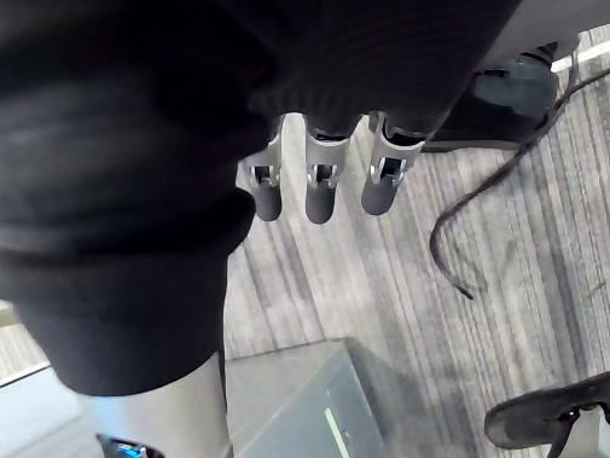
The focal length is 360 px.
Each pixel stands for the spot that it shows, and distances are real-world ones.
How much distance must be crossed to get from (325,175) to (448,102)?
8.1cm

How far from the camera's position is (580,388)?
42.3 cm

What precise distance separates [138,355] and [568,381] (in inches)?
21.24

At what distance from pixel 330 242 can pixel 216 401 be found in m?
0.456

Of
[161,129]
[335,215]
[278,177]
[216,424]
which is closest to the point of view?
[161,129]

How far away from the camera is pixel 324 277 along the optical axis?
1.781 feet

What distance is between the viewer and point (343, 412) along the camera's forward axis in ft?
1.542

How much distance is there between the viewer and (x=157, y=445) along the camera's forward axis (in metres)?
0.072

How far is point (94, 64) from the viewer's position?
1.73 inches

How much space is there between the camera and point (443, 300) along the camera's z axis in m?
0.476

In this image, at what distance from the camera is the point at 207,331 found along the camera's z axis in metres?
0.069

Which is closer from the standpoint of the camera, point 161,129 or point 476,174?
point 161,129

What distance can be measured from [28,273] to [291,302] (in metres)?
0.536

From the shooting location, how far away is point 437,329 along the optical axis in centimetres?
48.3

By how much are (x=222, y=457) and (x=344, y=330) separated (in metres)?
0.474

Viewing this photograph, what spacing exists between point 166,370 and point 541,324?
1.627 ft

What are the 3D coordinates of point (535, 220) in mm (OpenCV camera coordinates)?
(274, -10, 422)

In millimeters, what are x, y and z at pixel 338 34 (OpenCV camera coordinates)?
(5, -30, 60)

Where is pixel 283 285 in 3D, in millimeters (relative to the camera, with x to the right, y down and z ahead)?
(-35, 92, 578)

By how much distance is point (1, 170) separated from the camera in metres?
0.046

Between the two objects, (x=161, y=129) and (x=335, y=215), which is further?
(x=335, y=215)

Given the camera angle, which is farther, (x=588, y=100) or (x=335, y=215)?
(x=335, y=215)

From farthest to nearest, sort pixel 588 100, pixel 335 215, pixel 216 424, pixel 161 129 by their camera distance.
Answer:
pixel 335 215
pixel 588 100
pixel 216 424
pixel 161 129
